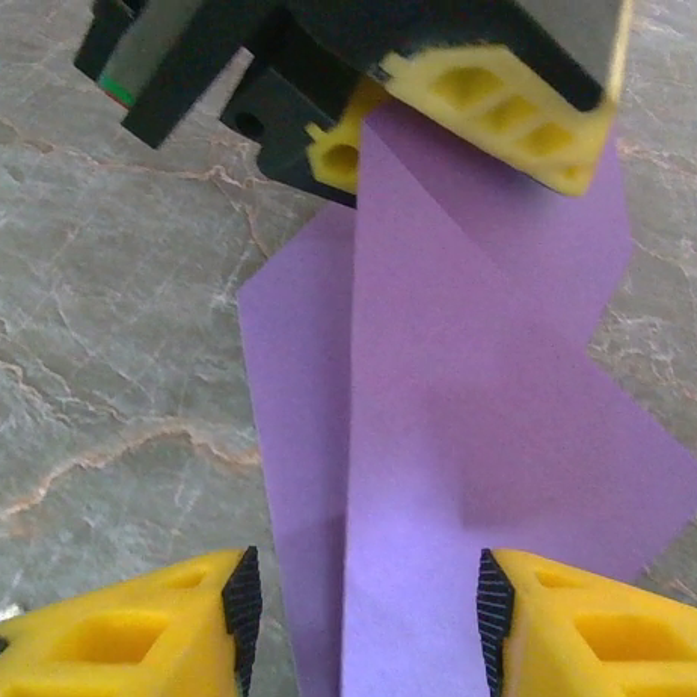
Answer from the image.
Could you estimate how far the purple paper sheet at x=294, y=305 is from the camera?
171 millimeters
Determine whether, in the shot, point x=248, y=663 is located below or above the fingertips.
Below
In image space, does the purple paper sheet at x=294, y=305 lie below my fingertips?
No
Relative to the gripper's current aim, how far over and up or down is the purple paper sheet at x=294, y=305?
Left: 22 millimeters / up: 11 millimeters
